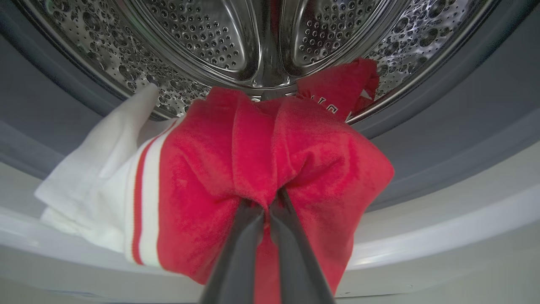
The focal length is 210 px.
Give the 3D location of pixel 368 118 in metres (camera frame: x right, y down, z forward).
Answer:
(0.088, -0.039, 0.184)

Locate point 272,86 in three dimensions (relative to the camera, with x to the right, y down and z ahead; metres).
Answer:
(0.006, -0.160, 0.439)

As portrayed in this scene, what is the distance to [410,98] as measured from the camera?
6.29 inches

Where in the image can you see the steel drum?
(211, 38)

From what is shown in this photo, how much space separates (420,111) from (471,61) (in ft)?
0.14

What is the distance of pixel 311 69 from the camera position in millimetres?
420

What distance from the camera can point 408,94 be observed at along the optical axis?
0.16 m

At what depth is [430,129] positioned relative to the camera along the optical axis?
0.442ft

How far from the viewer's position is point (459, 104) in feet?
0.41

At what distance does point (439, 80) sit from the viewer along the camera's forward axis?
0.477 feet

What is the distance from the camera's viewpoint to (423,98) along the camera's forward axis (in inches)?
5.97

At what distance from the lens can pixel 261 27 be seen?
0.37m
